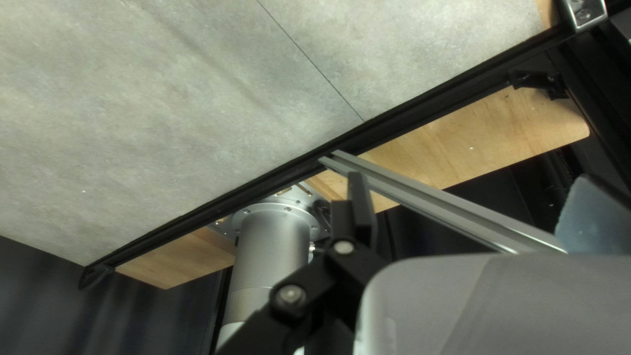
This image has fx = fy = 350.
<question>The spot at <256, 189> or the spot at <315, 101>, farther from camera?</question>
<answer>the spot at <256, 189></answer>
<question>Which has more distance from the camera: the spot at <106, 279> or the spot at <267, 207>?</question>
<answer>the spot at <106, 279></answer>
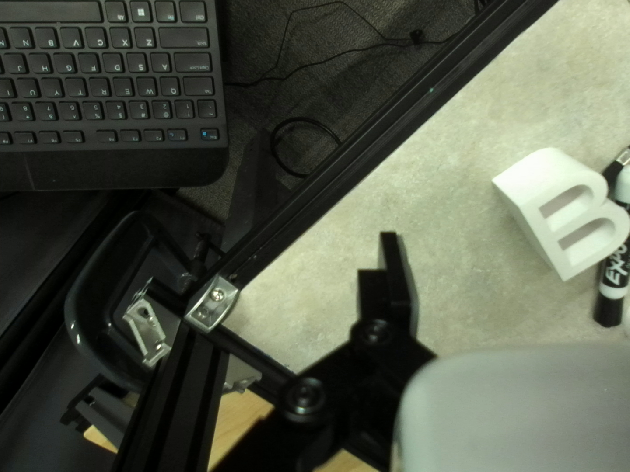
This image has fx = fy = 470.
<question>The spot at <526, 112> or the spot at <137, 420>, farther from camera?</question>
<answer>the spot at <526, 112></answer>
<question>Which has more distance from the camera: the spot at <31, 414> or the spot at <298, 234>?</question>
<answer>the spot at <31, 414></answer>
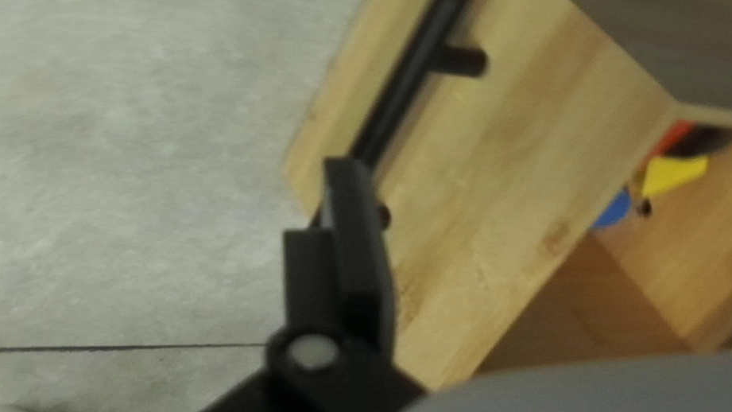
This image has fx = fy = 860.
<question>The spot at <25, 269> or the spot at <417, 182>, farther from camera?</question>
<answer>the spot at <25, 269></answer>
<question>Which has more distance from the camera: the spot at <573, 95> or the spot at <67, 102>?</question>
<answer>the spot at <67, 102></answer>
